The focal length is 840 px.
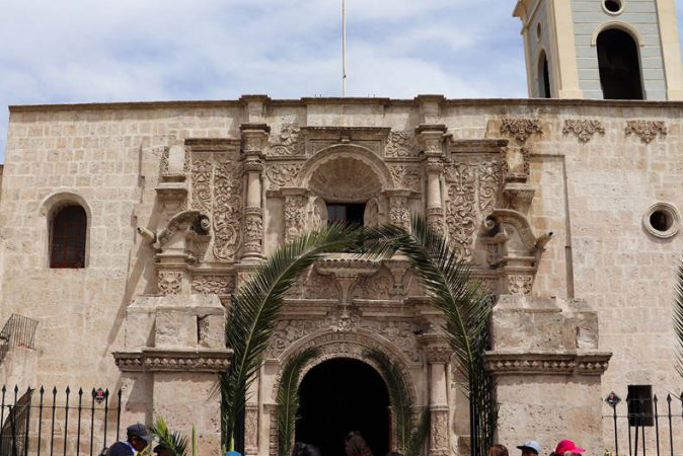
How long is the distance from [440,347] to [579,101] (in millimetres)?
6297

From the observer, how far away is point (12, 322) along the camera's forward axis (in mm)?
16497

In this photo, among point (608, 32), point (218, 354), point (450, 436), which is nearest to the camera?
point (218, 354)

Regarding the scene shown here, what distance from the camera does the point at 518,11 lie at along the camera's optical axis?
24807mm

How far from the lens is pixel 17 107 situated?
18293mm

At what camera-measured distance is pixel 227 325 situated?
8549mm

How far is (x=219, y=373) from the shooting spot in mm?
7932

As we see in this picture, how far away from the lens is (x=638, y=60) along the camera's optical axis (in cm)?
2079

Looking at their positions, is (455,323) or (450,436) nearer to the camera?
(455,323)

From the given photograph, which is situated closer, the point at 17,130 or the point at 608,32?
the point at 17,130

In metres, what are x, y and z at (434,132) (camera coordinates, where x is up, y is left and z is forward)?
(2.00, -1.93, 17.76)

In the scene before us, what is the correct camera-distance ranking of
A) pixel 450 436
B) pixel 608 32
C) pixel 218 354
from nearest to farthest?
pixel 218 354 < pixel 450 436 < pixel 608 32

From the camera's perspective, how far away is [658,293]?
1783cm

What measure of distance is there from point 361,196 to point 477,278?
3.04m

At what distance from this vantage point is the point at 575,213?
59.1 feet

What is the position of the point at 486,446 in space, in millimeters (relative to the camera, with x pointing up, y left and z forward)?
(-2062, -1368, 8132)

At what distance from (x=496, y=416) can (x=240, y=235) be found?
33.9 feet

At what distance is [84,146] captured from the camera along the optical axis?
18.1 meters

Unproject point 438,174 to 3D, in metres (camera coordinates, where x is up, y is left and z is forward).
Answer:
(1.11, -2.00, 17.65)

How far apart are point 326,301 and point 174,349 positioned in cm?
927

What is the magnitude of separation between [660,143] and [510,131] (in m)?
3.27

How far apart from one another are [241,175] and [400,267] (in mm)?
3821
